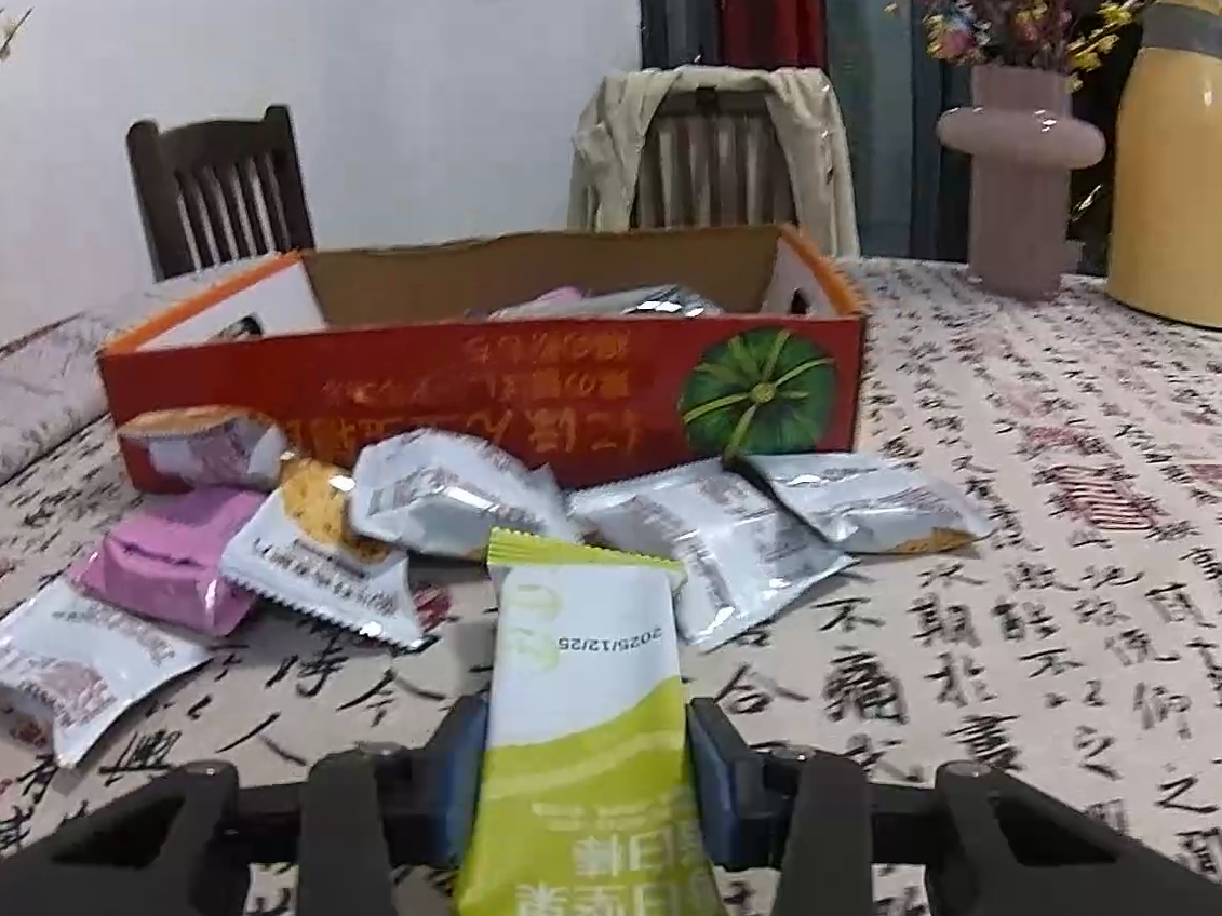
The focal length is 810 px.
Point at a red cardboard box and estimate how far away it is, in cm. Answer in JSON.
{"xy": [371, 344], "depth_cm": 28.9}
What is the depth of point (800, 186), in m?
1.33
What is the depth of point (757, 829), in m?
0.09
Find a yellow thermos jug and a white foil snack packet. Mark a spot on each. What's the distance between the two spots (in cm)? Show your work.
Yellow thermos jug: pixel (1187, 159), depth ≈ 48.3 cm
White foil snack packet: pixel (431, 490), depth ≈ 25.0 cm
Offset in the image plane ≈ 63.0 cm
Depth offset = 48.3 - 25.0 = 23.3 cm
Straight-line distance = sqrt(offset in the image plane^2 + depth offset^2) = sqrt(63.0^2 + 23.3^2) = 67.2 cm
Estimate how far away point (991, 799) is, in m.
0.08
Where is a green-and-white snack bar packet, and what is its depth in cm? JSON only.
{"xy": [587, 842], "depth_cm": 11.3}
